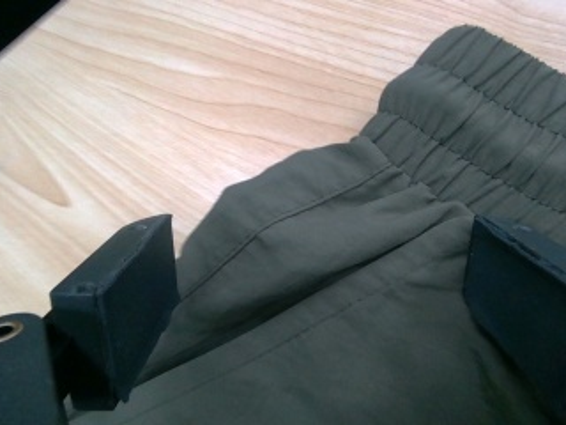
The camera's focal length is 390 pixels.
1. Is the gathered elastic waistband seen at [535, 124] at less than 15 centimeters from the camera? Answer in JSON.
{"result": true}
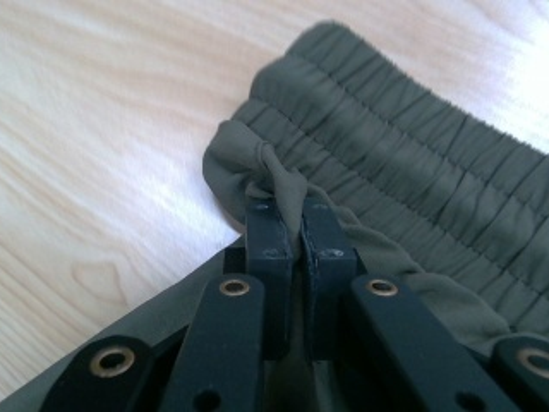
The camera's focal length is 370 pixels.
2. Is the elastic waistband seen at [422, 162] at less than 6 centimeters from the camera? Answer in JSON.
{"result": false}
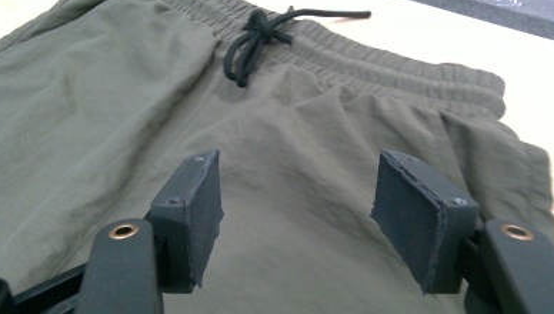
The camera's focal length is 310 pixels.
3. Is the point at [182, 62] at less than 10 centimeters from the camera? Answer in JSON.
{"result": false}
